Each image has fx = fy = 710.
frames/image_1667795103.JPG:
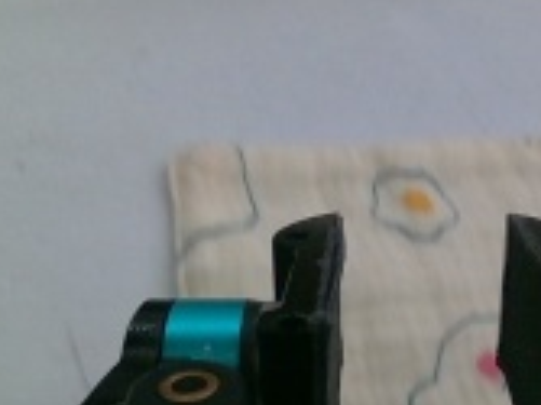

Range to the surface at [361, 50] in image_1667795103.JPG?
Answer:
The depth is 10.4 in.
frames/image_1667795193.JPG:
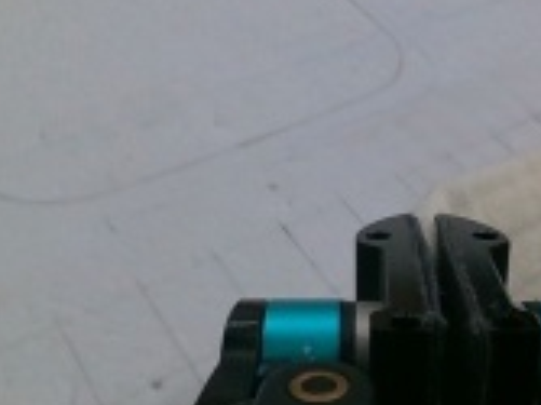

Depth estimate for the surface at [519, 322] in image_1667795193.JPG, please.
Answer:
Around 3.0 in.
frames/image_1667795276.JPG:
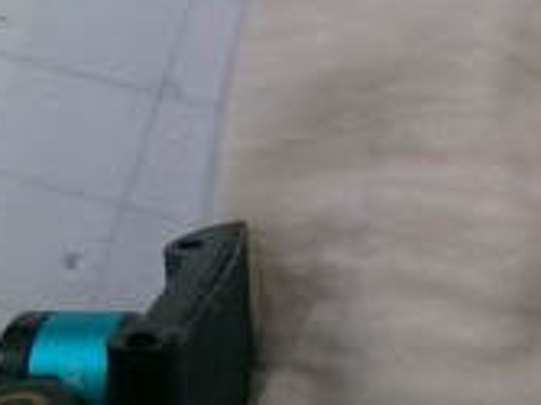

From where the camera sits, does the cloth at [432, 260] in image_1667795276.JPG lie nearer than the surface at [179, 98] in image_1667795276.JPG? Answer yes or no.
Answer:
Yes.
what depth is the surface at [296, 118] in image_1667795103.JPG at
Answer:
Around 9.2 in.
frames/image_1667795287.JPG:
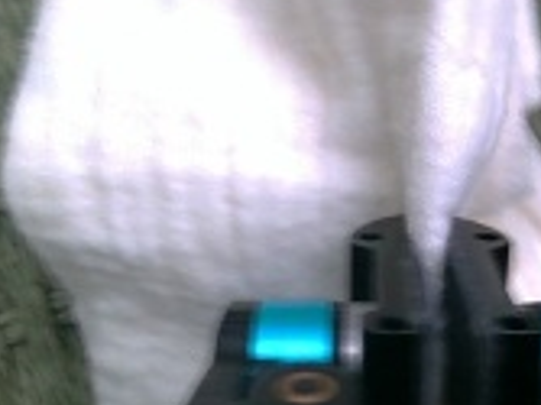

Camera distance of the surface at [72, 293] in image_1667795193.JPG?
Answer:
The surface at [72, 293] in image_1667795193.JPG sits about 6.6 in away.
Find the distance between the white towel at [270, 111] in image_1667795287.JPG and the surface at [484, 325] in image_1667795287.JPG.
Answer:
My estimate is 2.2 in.
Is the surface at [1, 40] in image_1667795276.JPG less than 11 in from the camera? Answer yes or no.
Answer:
Yes.
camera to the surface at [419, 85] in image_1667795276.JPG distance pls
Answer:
Around 3.5 in.
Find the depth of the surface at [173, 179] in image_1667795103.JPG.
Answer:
Estimated at 8.3 in.
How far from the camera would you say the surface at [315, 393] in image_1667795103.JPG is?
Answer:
Close to 2.9 in.
